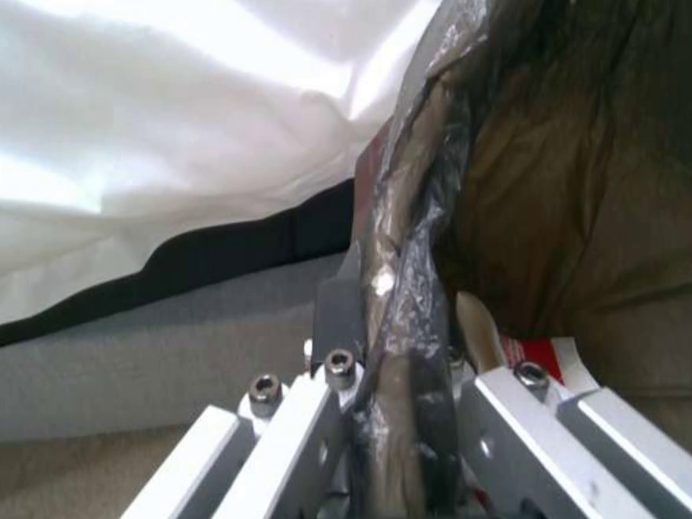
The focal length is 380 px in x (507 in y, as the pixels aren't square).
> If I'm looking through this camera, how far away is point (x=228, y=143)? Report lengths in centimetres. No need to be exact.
Roughly 24 cm from the viewpoint.
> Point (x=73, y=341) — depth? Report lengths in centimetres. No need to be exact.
39 cm.
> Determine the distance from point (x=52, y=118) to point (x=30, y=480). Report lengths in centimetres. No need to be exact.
They're about 44 cm apart.
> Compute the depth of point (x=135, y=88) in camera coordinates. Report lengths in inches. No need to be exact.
Approximately 8 in.
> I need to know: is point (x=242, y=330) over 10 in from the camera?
yes
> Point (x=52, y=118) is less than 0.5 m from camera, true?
yes
